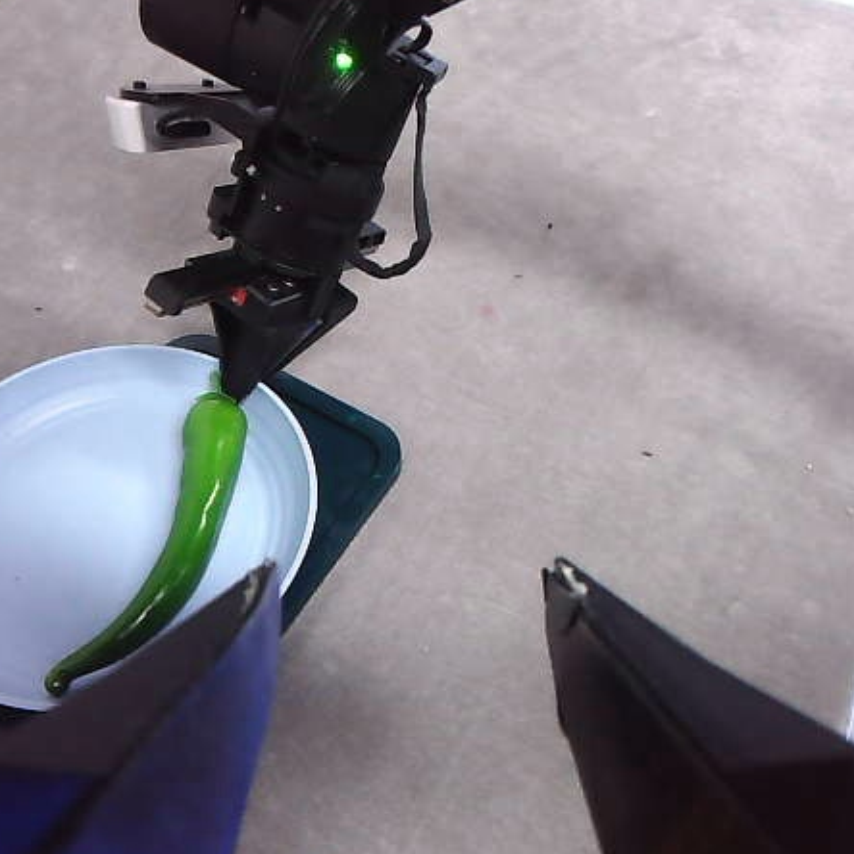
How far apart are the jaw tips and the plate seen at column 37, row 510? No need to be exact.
The gap from the gripper tips to the plate seen at column 37, row 510 is around 35 cm.
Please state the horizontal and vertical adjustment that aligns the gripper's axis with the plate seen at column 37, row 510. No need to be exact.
The in-plane displacement from the gripper axis to the plate seen at column 37, row 510 amounts to 18 cm left and 12 cm down.
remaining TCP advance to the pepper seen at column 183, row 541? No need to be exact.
Projected onto the approach axis, the distance from the fingertips to the pepper seen at column 183, row 541 comes to 25 cm.
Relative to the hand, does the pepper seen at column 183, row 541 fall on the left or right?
The side of the gripper that the pepper seen at column 183, row 541 is on is the left.
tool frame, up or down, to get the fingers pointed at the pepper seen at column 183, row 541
In gripper coordinates, the vertical direction toward the pepper seen at column 183, row 541 is down.
